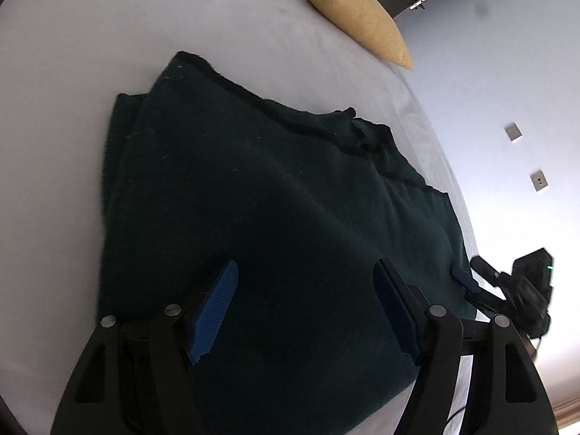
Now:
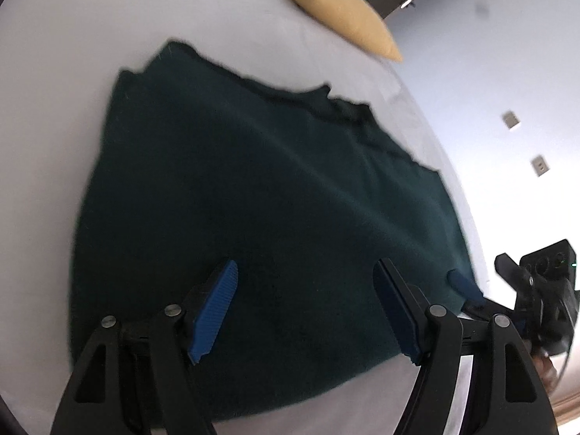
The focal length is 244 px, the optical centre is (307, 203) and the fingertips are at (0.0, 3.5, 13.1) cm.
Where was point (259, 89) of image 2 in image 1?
[278, 114]
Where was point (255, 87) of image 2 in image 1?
[274, 112]
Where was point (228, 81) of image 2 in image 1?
[243, 105]
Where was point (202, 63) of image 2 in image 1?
[214, 82]
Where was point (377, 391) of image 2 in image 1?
[383, 417]
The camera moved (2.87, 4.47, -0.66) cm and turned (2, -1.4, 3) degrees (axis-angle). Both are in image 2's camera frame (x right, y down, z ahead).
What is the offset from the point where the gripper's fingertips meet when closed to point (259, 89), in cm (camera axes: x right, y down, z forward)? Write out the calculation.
In image 1: (278, 114)
Lens distortion: too large to triangulate
Depth by eye: about 23.8 cm
Right of the camera: about -5.1 cm
Down from the camera: about -12.3 cm
From the fingertips = (right, down, depth) - fingertips = (-5.1, -12.3, 23.8) - (0.0, 3.5, 13.1) = (-5.1, -15.8, 10.7) cm
Between the fingers? no
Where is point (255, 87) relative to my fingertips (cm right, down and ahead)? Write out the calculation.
In image 1: (274, 112)
Lens distortion: too large to triangulate
Depth by eye: about 23.5 cm
Right of the camera: about -5.5 cm
Down from the camera: about -12.3 cm
From the fingertips = (right, down, depth) - fingertips = (-5.5, -12.3, 23.5) - (0.0, 3.5, 13.1) = (-5.5, -15.8, 10.4) cm
Between the fingers? no
